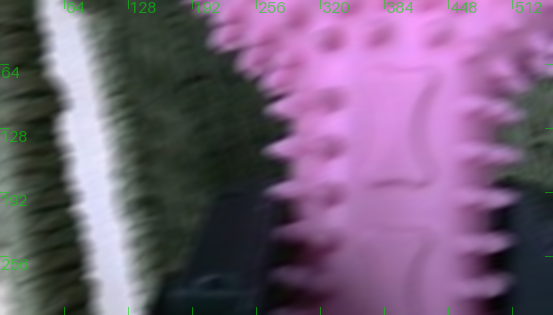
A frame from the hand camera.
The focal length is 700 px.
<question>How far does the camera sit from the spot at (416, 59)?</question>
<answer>7.5 cm</answer>
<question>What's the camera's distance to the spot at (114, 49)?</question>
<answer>15.3 cm</answer>
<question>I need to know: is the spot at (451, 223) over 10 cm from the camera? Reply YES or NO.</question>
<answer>NO</answer>
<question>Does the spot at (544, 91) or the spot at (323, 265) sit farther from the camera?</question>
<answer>The spot at (544, 91)</answer>
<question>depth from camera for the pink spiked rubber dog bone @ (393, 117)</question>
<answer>7.5 cm</answer>
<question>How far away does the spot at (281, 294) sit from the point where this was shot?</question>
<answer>8.1 cm</answer>
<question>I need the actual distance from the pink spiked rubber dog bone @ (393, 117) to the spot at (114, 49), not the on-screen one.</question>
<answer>9.4 cm</answer>
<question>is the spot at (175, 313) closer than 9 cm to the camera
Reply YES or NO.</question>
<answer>YES</answer>
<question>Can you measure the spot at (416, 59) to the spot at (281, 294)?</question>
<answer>3.1 cm</answer>
